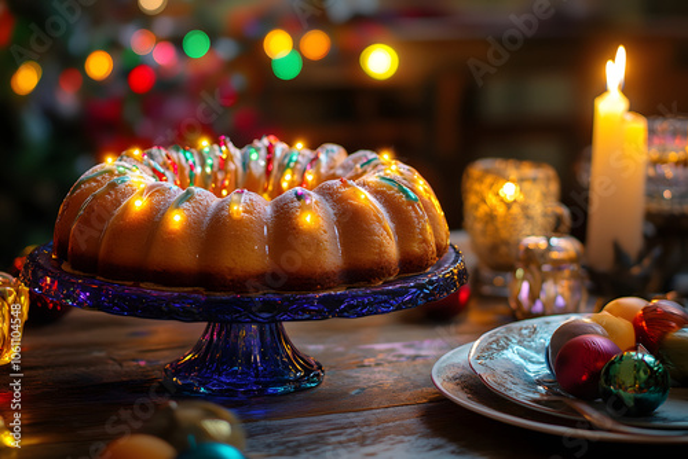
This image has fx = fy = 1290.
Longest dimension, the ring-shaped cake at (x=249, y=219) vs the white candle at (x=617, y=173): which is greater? ring-shaped cake
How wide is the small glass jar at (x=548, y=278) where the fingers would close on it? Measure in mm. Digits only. 59
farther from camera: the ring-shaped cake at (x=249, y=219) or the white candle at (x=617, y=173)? white candle
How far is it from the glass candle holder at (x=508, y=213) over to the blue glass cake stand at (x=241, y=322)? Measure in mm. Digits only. 409
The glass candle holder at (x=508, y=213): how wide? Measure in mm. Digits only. 94
